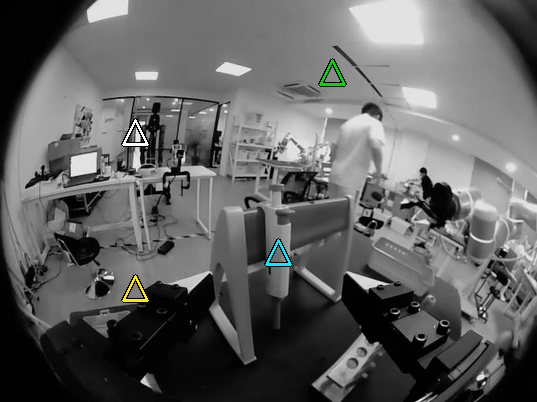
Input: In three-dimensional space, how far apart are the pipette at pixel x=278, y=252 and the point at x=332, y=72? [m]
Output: 3.33
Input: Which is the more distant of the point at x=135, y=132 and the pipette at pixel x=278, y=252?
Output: point at x=135, y=132
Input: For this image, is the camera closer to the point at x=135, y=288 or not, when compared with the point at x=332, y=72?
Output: yes
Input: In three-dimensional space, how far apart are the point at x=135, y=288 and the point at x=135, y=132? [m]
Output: 4.84
